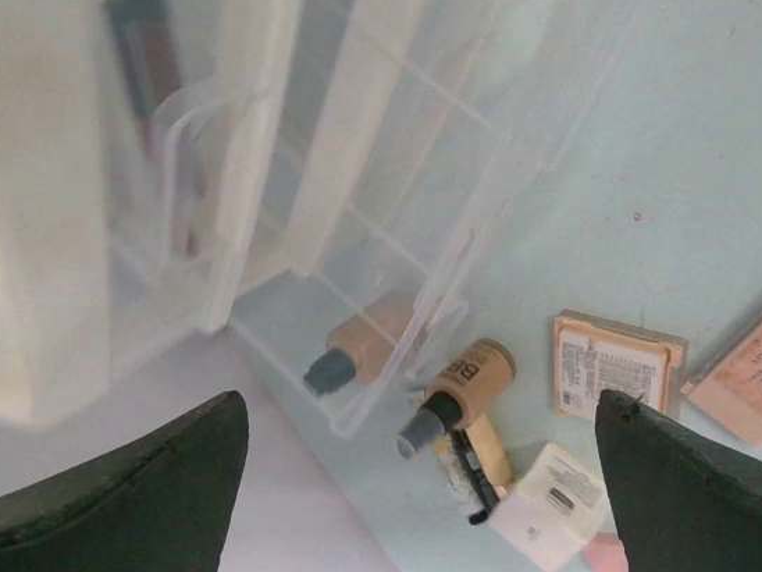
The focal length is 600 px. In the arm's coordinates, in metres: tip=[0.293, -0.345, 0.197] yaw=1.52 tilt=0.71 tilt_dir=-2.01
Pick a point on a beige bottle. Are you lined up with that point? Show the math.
Beige bottle: pixel (470, 383)
Spot straight below the gripper: (678, 178)
Error right in the image ≈ -0.079 m
Error up in the image ≈ -0.136 m
Image right, in the arm's axes = (cos(yaw), sin(yaw)) = (cos(1.52), sin(1.52)) = (0.051, 0.999)
Image up, in the arm's axes = (-sin(yaw), cos(yaw)) = (-0.999, 0.051)
Move = error right × image right + error up × image up = -0.079 × (0.051, 0.999) + (-0.136) × (-0.999, 0.051) = (0.132, -0.086) m
New position = tip + move = (0.293, -0.345) + (0.132, -0.086) = (0.425, -0.431) m
Length of the move = √(0.132² + (-0.086)²) = 0.158 m
Lined up (within 0.02 m)? 0.158 ≥ 0.02, so no
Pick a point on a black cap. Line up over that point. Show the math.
Black cap: pixel (331, 370)
Spot straight below the gripper: (678, 178)
Error right in the image ≈ -0.154 m
Error up in the image ≈ -0.136 m
Image right, in the arm's axes = (cos(yaw), sin(yaw)) = (cos(1.52), sin(1.52)) = (0.051, 0.999)
Image up, in the arm's axes = (-sin(yaw), cos(yaw)) = (-0.999, 0.051)
Move = error right × image right + error up × image up = -0.154 × (0.051, 0.999) + (-0.136) × (-0.999, 0.051) = (0.128, -0.161) m
New position = tip + move = (0.293, -0.345) + (0.128, -0.161) = (0.421, -0.506) m
Length of the move = √(0.128² + (-0.161)²) = 0.206 m
Lined up before moving (within 0.02 m)? 0.206 ≥ 0.02, so no
